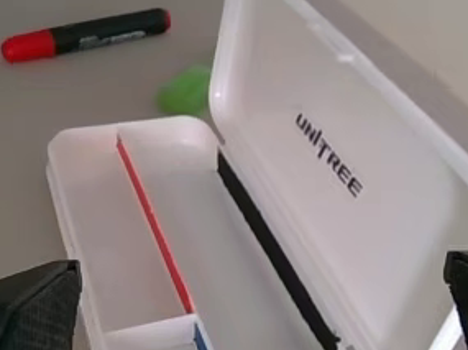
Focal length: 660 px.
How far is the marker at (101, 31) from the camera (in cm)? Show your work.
Actual size ≈ 12.7 cm
Edge pixels: (2, 53), (170, 17)
Size in the image = √((170 − 2)² + (53 − 17)²) = 172 px
Depth = focal length × actual size / size in the image = 660 × 12.7 / 172 = 48.7 cm
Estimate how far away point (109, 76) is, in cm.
44.3
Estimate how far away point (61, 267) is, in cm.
9.5
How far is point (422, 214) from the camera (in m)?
0.23
